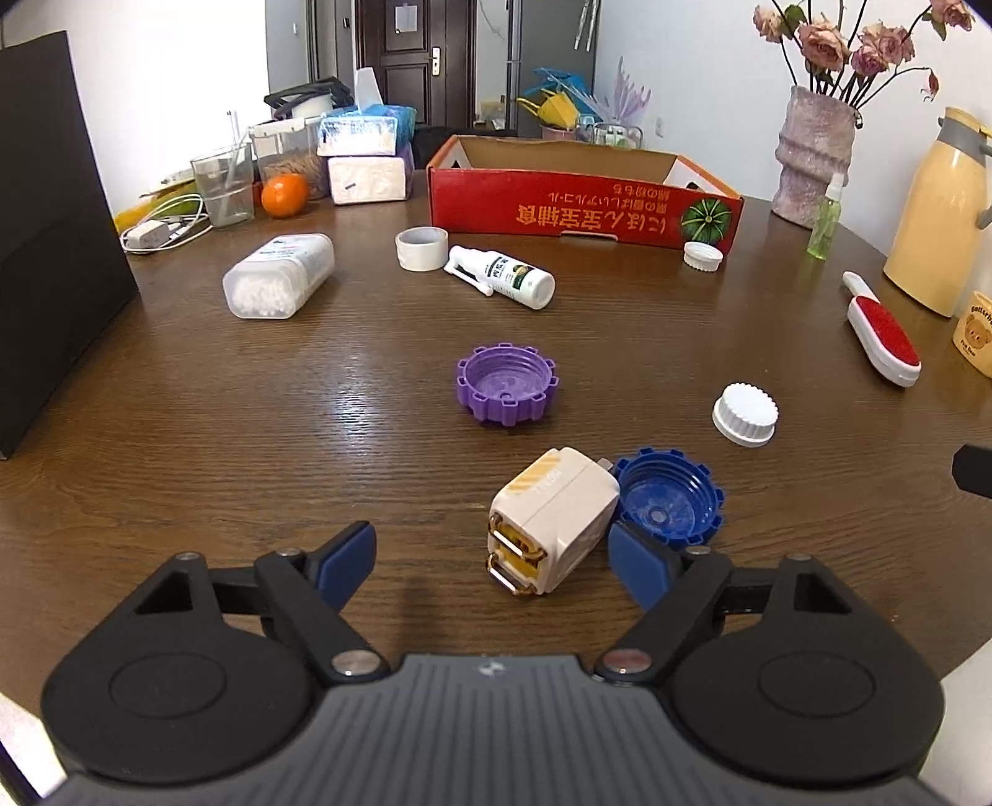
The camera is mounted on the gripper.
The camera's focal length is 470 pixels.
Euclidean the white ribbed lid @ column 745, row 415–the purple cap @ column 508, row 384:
14 cm
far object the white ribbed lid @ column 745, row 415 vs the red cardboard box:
The red cardboard box
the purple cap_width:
5 cm
